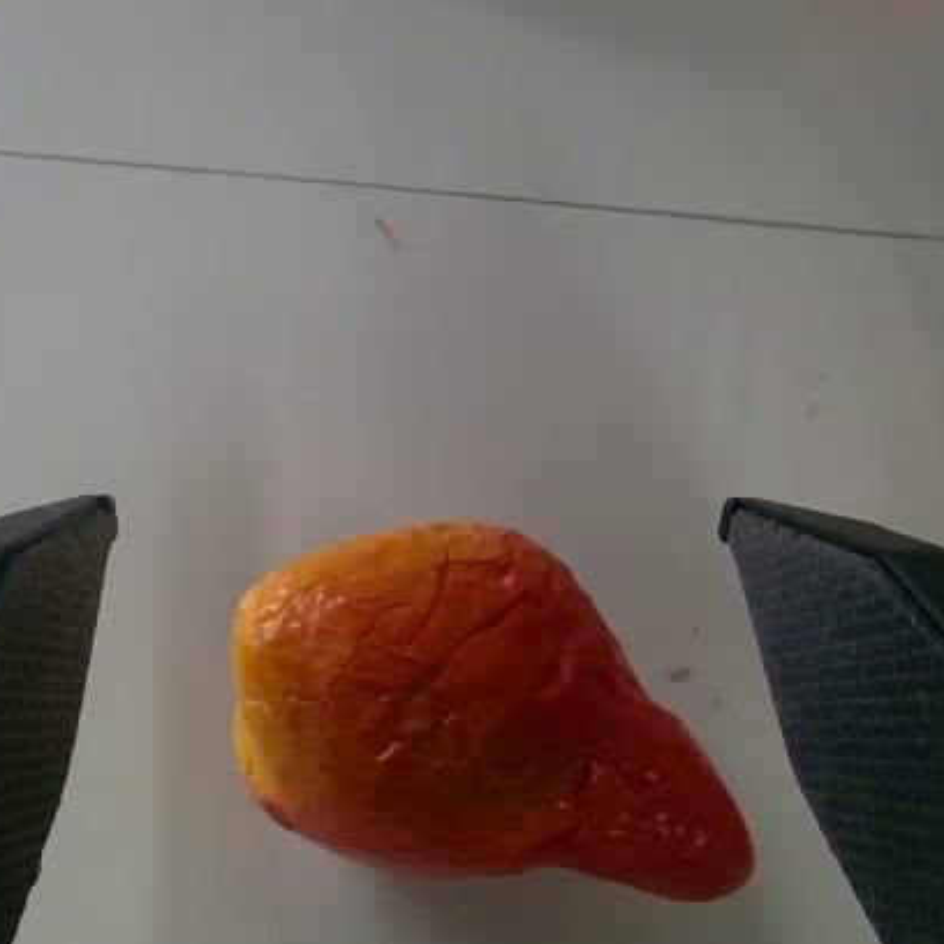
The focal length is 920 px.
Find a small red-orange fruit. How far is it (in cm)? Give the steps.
Location: (480, 706)
Edges: (233, 678), (680, 721)
Size in the image = √((680 − 233)² + (721 − 678)²) = 449 px
True size ≈ 6.0 cm
Distance = focal length × true size / size in the image = 920 × 6.0 / 449 = 12.3 cm
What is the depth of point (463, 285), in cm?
21.3
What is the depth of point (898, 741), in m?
0.072
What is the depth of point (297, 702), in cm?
11.8
